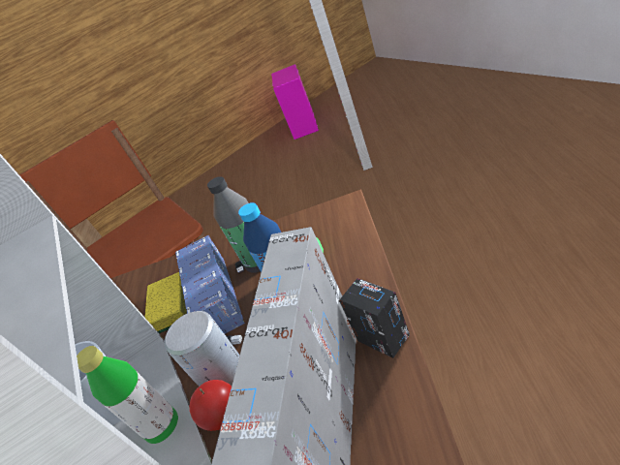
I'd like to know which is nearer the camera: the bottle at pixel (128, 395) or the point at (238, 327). bottle at pixel (128, 395)
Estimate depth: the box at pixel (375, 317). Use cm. 58
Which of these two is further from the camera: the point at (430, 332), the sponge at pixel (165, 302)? point at (430, 332)
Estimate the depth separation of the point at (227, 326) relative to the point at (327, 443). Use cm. 28
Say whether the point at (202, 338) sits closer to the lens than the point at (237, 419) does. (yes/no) No
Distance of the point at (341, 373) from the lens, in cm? 58
